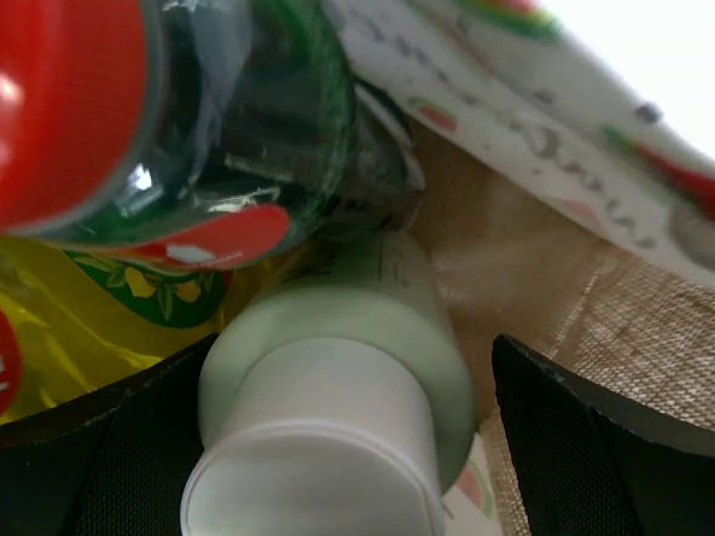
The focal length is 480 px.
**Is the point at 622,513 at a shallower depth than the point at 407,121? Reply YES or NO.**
YES.

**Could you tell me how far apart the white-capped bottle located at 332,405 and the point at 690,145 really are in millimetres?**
69 millimetres.

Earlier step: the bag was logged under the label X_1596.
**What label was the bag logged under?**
The bag was logged under the label X_1596.

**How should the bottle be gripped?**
Firmly around its body, not by the cap.

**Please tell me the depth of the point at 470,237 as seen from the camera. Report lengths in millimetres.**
218 millimetres.

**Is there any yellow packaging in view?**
Yes, on the left.

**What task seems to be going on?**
The gripper seems to be picking up or placing a pale green bottle among other packaged items.

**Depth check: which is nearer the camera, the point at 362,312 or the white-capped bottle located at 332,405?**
The white-capped bottle located at 332,405.

